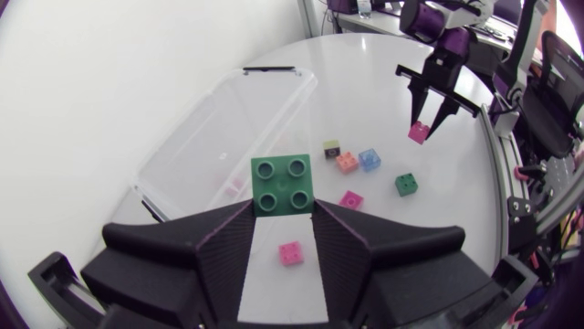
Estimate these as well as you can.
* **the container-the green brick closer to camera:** the green brick
